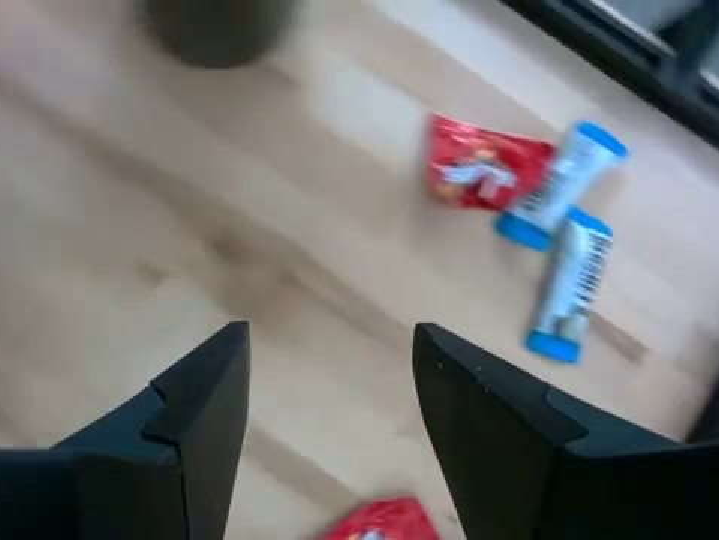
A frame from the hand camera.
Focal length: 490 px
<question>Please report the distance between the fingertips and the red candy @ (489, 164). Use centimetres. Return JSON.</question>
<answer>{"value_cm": 22.8}</answer>
